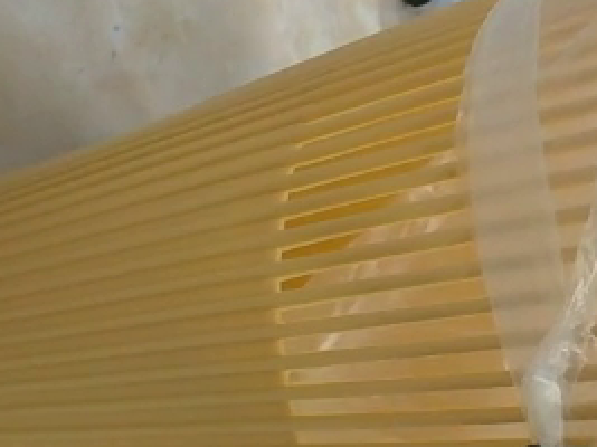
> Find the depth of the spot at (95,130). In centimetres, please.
42.6 centimetres
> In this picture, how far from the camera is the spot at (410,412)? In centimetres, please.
15.9 centimetres
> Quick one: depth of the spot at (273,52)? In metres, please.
0.524 metres
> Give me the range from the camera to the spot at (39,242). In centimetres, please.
22.9 centimetres
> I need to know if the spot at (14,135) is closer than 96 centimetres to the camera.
yes
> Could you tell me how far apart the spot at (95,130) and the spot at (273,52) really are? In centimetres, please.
13.0 centimetres
